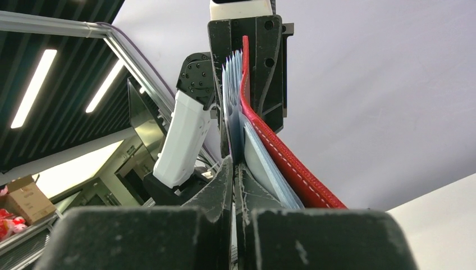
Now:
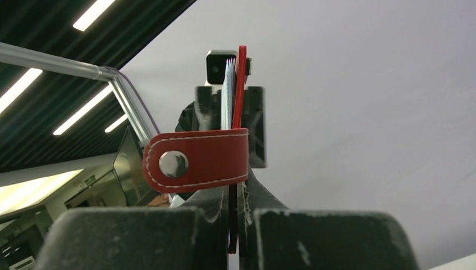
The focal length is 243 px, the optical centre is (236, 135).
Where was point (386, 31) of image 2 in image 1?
out of view
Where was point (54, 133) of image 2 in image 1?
[87, 110]
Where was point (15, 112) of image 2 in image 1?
[47, 96]
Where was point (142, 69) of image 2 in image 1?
[132, 18]
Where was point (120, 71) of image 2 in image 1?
[113, 25]
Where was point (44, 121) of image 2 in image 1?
[75, 100]
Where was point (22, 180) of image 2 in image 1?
[73, 157]
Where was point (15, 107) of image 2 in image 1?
[46, 91]
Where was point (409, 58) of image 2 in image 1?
out of view
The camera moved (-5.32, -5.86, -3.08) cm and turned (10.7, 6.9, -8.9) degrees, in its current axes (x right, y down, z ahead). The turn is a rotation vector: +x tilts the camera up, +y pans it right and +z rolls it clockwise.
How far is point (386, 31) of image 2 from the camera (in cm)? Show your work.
In image 1: out of view, so can't triangulate
Estimated depth ≈ 58.6 cm
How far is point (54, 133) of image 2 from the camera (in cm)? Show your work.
In image 1: (87, 110)
Lens distortion: small
Corrected for the turn = (87, 110) rotated by (-10.7, -6.9, 8.9) degrees = (48, 128)
Disparity in x = 48 - 54 = -6 px, too small to triangulate
Estimated depth ≈ 313.8 cm
